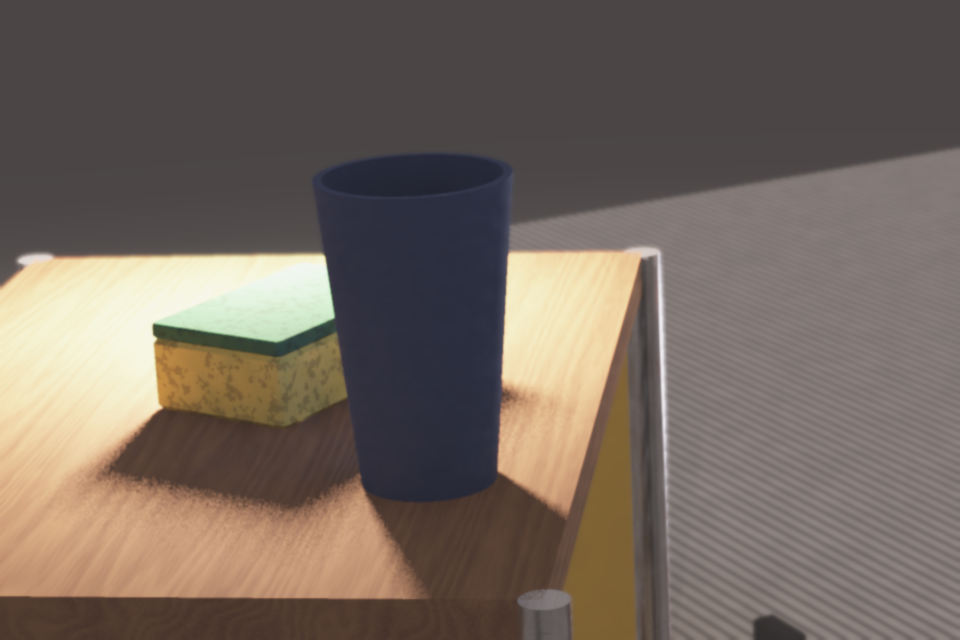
Query: Compare the depth of the cup seen at (x=420, y=315) and the spot at (x=948, y=170). Which is farther?
Result: the spot at (x=948, y=170)
Query: Figure out whether the spot at (x=740, y=188) or the sponge seen at (x=254, y=352) is nearer the camera.
Result: the sponge seen at (x=254, y=352)
Query: The spot at (x=52, y=590) vs the spot at (x=84, y=277): is the first one nearer the camera? Answer yes or no.
Result: yes
Query: Along the viewing direction, how far away is the spot at (x=824, y=259)? [millimetres]
Result: 5944 mm
